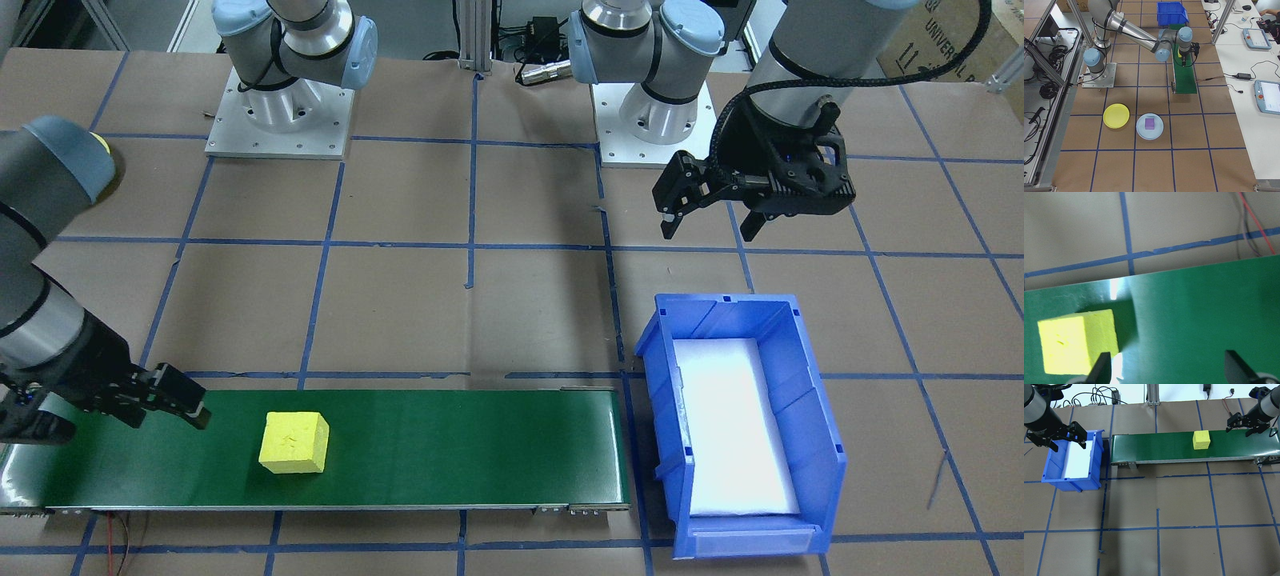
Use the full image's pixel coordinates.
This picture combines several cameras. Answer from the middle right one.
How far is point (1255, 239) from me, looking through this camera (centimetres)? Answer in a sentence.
Measured from the camera, point (1255, 239) is 25 centimetres away.

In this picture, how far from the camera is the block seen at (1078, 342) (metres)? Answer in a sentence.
Looking through the camera, the block seen at (1078, 342) is about 0.20 metres away.

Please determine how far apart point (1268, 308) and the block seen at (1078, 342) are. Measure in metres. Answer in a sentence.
The block seen at (1078, 342) lies at a distance from point (1268, 308) of about 0.21 metres.

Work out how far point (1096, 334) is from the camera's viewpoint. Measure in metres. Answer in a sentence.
From the viewpoint of this photo, point (1096, 334) is 0.21 metres away.

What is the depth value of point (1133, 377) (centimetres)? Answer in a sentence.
Point (1133, 377) lies at roughly 24 centimetres from the camera.

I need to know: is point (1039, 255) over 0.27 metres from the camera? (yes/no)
yes

